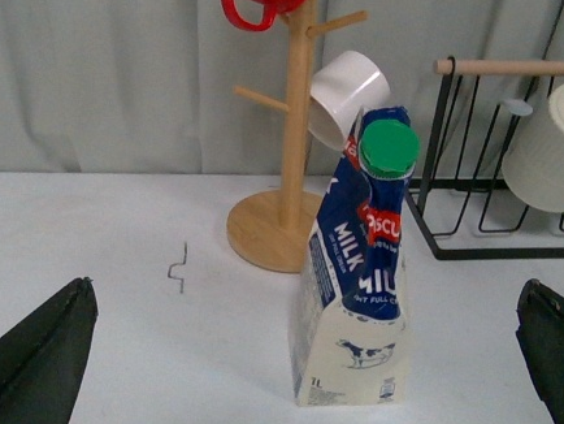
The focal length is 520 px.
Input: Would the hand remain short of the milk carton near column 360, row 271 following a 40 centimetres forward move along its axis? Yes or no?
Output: No.
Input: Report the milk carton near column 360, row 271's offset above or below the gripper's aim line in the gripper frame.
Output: Down: 12.9 centimetres.
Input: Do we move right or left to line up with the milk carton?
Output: right
